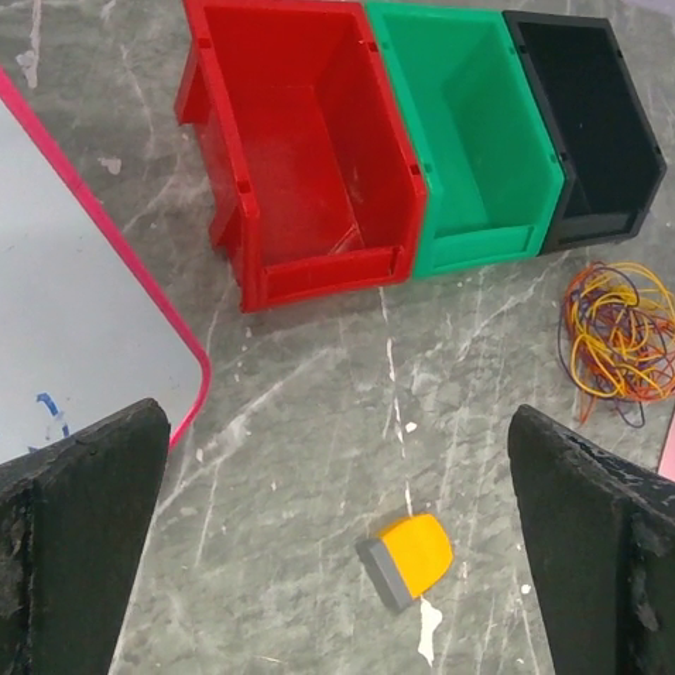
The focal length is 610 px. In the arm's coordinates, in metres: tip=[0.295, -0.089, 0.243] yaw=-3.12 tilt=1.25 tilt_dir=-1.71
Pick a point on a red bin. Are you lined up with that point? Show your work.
Red bin: at (284, 99)
Where the gripper would land, going straight down: (173, 485)
Gap right in the picture ≈ 0.047 m
Gap up in the picture ≈ 0.279 m
Picture right, in the arm's axes = (cos(yaw), sin(yaw)) = (cos(-3.12), sin(-3.12)) = (-1.000, -0.022)
Picture up, in the arm's axes = (-sin(yaw), cos(yaw)) = (0.022, -1.000)
Move = gap right · picture right + gap up · picture up = 0.047 · (-1.000, -0.022) + 0.279 · (0.022, -1.000) = (-0.041, -0.280) m
Goal = tip + move = (0.295, -0.089) + (-0.041, -0.280) = (0.254, -0.369) m
Length of the move = √((-0.041)² + (-0.280)²) = 0.283 m
Lined up (within 0.02 m)? 0.283 ≥ 0.02, so no
